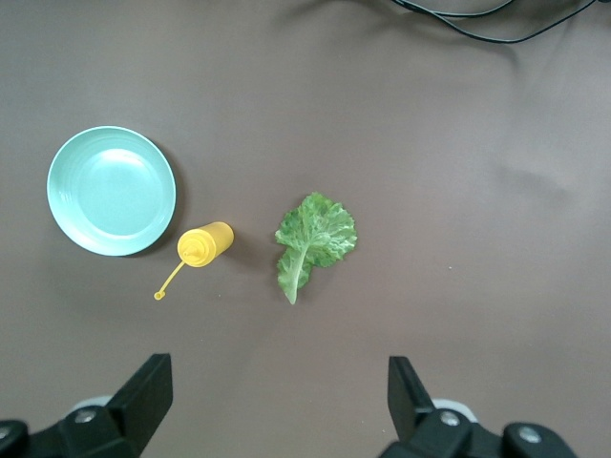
(1) Where would the yellow squeeze bottle seen at (202,243) land, top or bottom, once the image is given a quarter-turn clockwise?
Solution: Top
(2) In a horizontally mirrored copy of this shot, the green lettuce leaf sits on which side of the yellow squeeze bottle seen at (202,243), left or right?
Solution: Left
